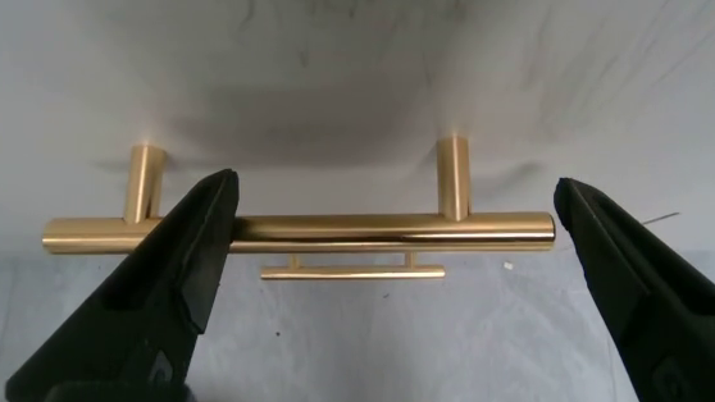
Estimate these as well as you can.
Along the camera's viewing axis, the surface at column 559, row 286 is twenty inches out.
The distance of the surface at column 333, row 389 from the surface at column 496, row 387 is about eight inches.
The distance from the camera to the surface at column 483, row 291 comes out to twenty inches.
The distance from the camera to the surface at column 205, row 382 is twenty inches.
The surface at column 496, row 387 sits nineteen inches from the camera.
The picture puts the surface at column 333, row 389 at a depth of twenty inches.
